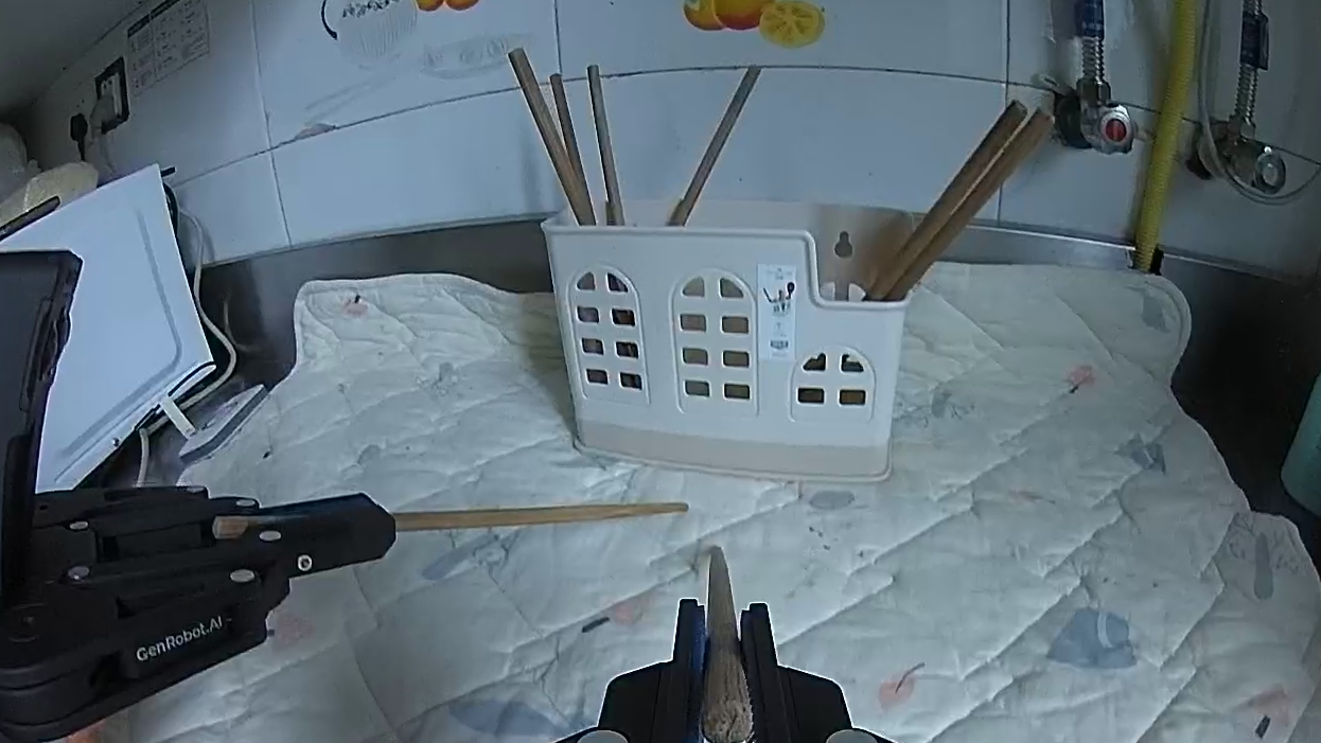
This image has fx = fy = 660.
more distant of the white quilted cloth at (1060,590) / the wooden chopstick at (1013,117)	The white quilted cloth
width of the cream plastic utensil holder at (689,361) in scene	18.7 cm
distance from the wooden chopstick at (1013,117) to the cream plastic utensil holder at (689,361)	20.5 cm
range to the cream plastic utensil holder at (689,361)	34.8 cm
